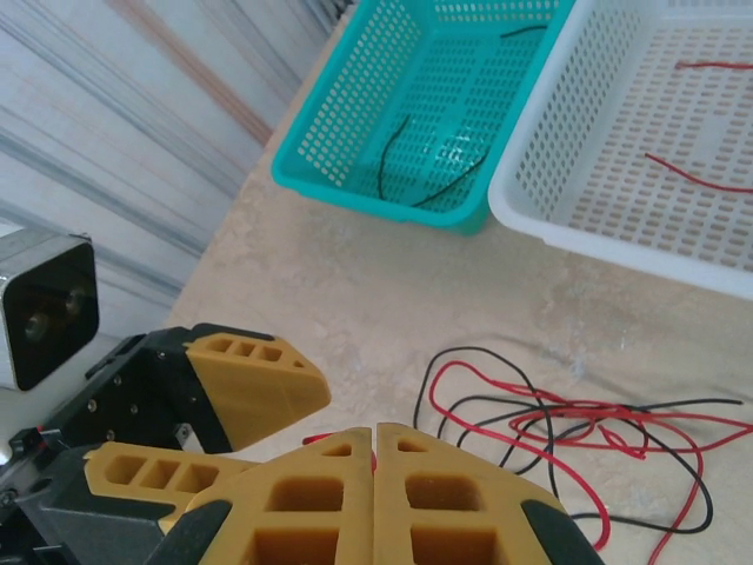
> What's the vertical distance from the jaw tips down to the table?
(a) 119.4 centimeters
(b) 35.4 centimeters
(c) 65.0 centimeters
b
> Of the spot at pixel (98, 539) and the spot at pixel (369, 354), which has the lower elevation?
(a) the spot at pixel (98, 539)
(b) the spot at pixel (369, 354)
b
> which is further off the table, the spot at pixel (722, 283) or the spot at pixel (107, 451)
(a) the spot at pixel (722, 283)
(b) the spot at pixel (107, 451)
b
